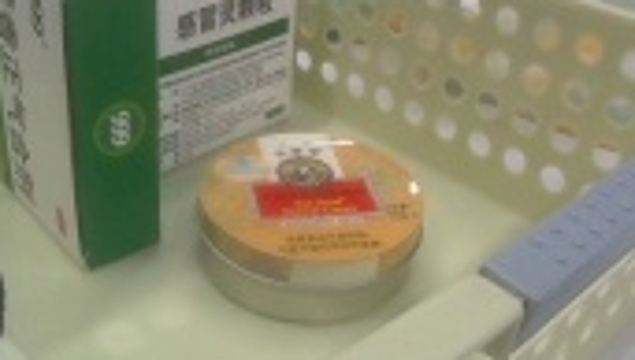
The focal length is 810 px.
### In this picture, how far from the camera is the point at (265, 354)? No need to be exact. Write numbers in words.
Twenty-three centimetres

### In this picture, how far from the camera is the point at (94, 209)? No need to be exact. Write numbers in words.
Twenty-four centimetres

### In this picture, how far from the camera is the point at (332, 24)? No need to be exact. Write numbers in words.
Thirty-two centimetres

### In this picture, how far from the camera is the point at (64, 224)? No need to be exact. Write numbers in words.
Twenty-four centimetres

### In this picture, how far from the camera is the point at (20, 328)? No need to be exact. Write numbers in words.
Twenty-three centimetres

### In this picture, how far from the camera is the point at (287, 291)? No need to be exact. Write numbers in words.
Twenty-three centimetres

